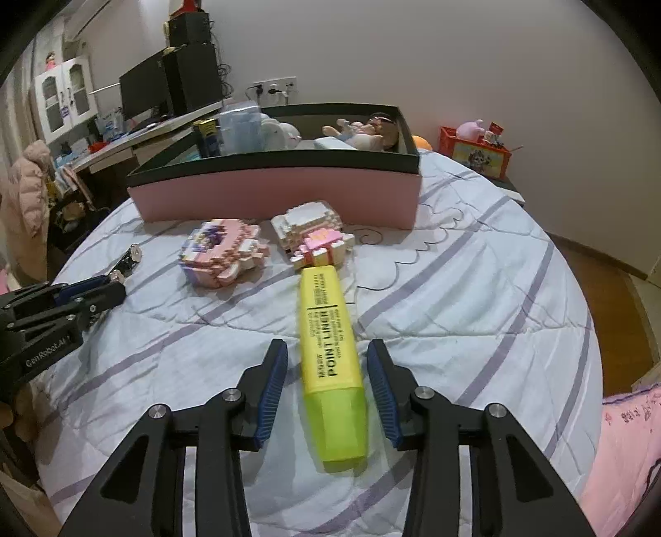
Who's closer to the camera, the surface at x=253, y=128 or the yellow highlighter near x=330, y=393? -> The yellow highlighter near x=330, y=393
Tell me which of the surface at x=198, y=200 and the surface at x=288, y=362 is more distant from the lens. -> The surface at x=198, y=200
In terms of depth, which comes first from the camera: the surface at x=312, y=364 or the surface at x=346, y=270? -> The surface at x=312, y=364
